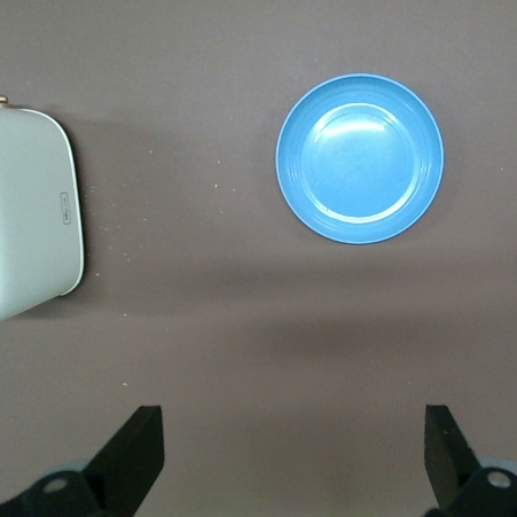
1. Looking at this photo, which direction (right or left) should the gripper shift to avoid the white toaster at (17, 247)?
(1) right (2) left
1
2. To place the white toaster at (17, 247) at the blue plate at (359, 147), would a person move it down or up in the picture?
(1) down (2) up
2
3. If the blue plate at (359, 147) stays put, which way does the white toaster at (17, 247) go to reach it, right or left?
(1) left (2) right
2
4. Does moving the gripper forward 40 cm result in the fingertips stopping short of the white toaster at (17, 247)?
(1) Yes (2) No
2
